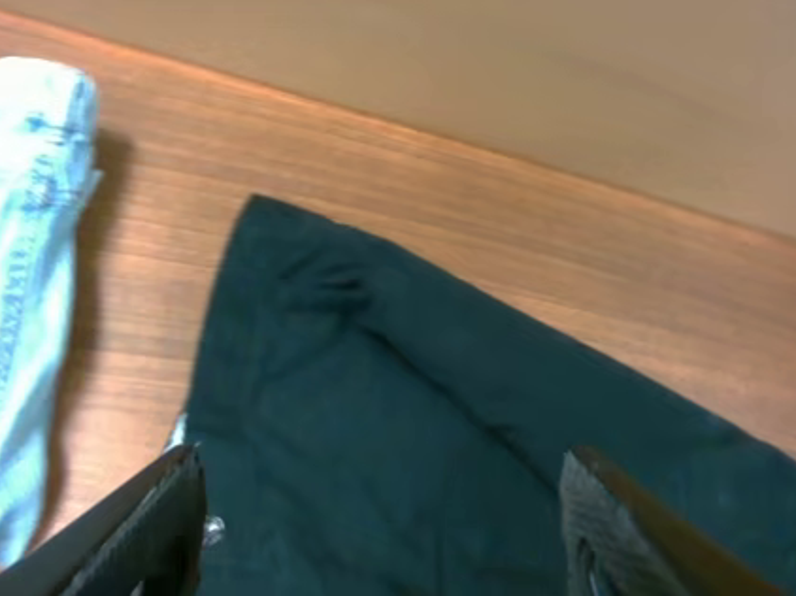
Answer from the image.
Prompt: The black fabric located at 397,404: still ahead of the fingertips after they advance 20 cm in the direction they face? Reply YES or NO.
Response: YES

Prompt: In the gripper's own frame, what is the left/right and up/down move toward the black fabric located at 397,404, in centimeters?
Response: right 0.6 cm, then down 19.9 cm

